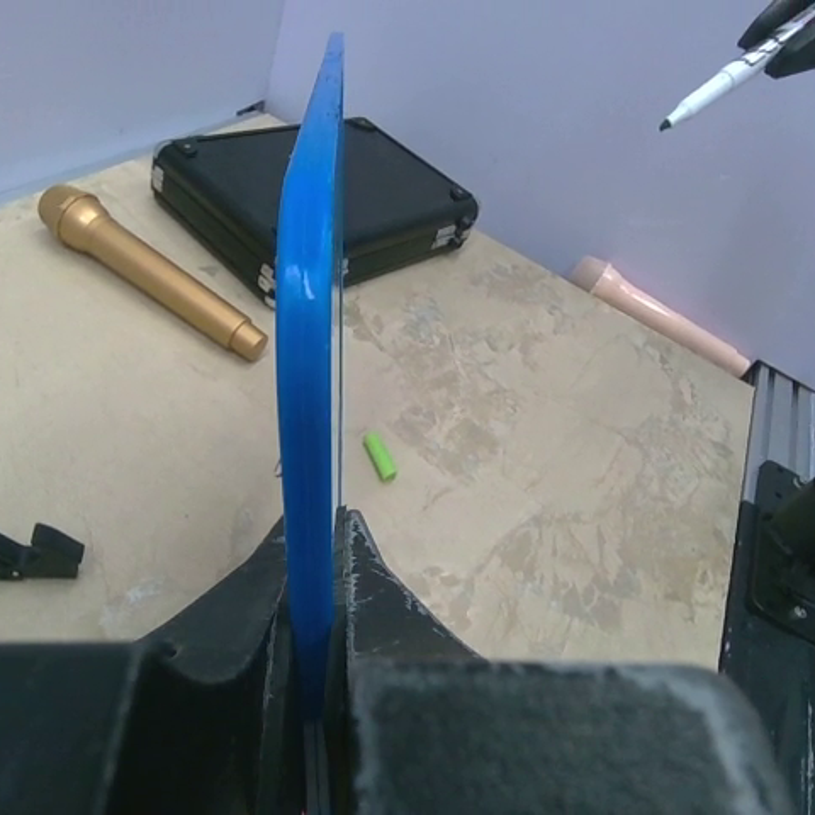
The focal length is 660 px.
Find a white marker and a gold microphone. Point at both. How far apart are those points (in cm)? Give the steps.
White marker: at (749, 67), depth ≈ 25.7 cm
Gold microphone: at (70, 211), depth ≈ 55.1 cm
Offset across the image ≈ 39.8 cm
Depth offset = 55.1 - 25.7 = 29.4 cm
Distance = sqrt(offset across the image^2 + depth offset^2) = sqrt(39.8^2 + 29.4^2) = 49.5 cm
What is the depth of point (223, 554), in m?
0.419
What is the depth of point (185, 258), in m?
0.615
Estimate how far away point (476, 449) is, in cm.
55.5
